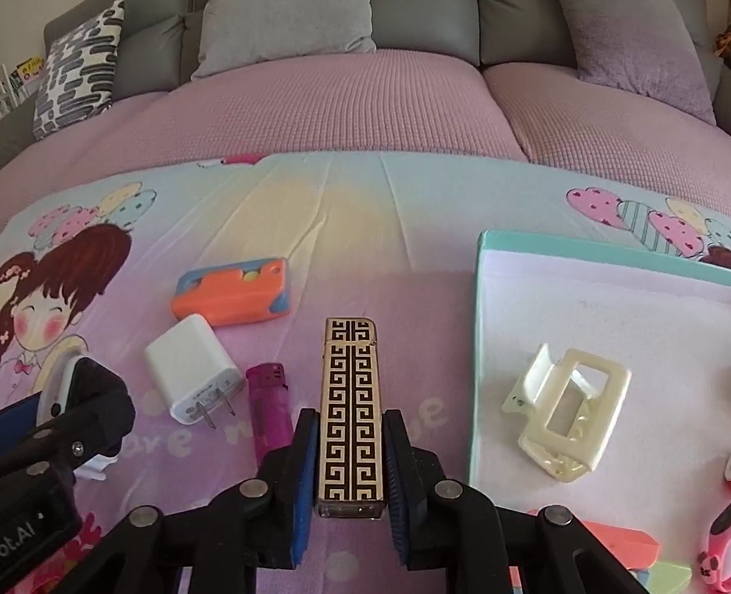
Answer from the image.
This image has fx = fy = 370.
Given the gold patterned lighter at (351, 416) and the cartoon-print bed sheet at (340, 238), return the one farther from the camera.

cartoon-print bed sheet

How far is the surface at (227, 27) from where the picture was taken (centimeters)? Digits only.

58.0

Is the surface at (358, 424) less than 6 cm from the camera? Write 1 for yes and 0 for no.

0

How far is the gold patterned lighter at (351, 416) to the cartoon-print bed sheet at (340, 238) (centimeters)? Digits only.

15.0

